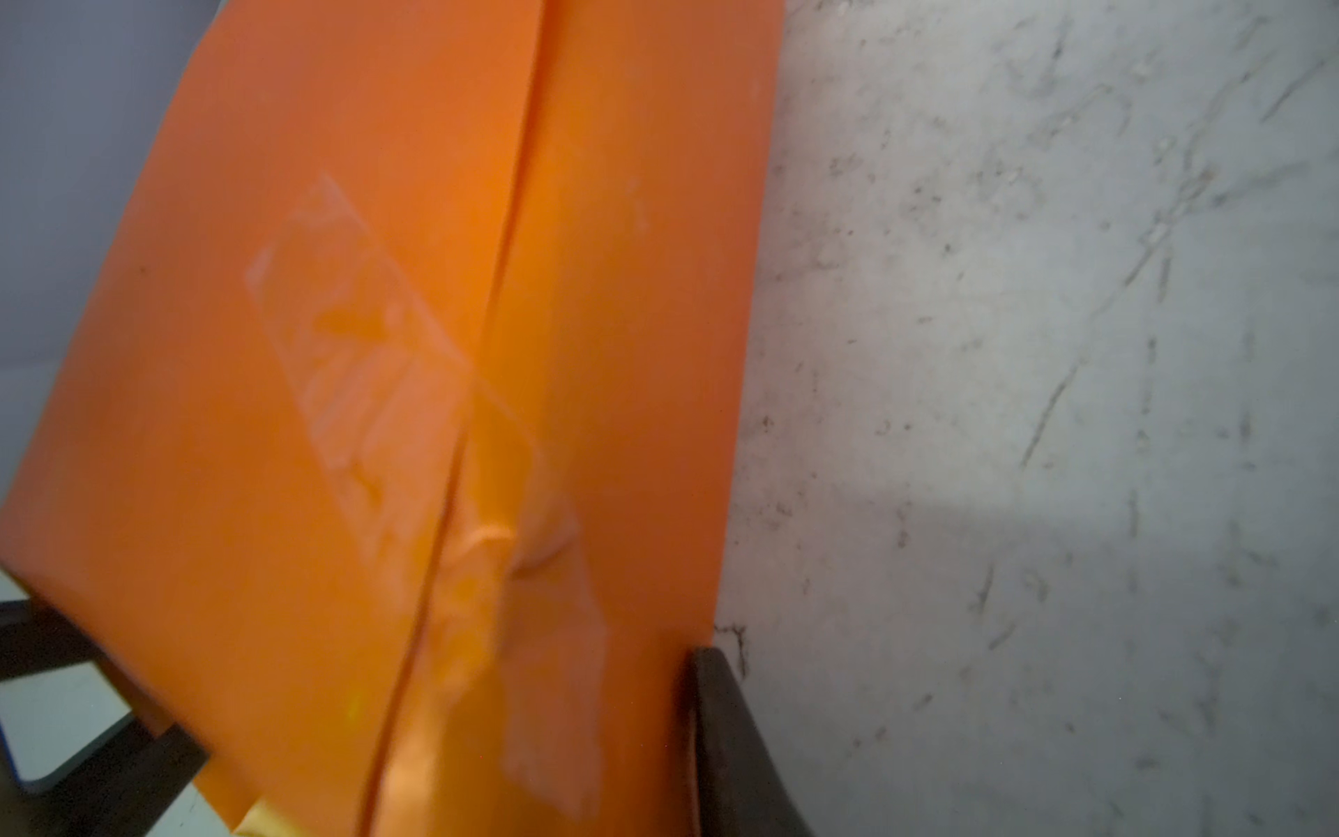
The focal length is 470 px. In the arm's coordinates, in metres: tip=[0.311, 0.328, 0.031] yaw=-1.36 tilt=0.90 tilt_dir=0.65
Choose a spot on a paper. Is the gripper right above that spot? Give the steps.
Paper: pixel (289, 434)
Going straight down, the gripper lands at: (691, 666)
Gap right in the picture ≈ -0.036 m
Gap up in the picture ≈ 0.037 m
Picture right, in the arm's axes = (cos(yaw), sin(yaw)) = (cos(-1.36), sin(-1.36)) = (0.209, -0.978)
Picture up, in the arm's axes = (-sin(yaw), cos(yaw)) = (0.978, 0.209)
Move = gap right × picture right + gap up × picture up = -0.036 × (0.209, -0.978) + 0.037 × (0.978, 0.209) = (0.029, 0.043) m
Goal = tip + move = (0.311, 0.328) + (0.029, 0.043) = (0.340, 0.371) m
Length of the move = √(0.029² + 0.043²) = 0.052 m
Lined up (within 0.02 m)? 0.052 ≥ 0.02, so no
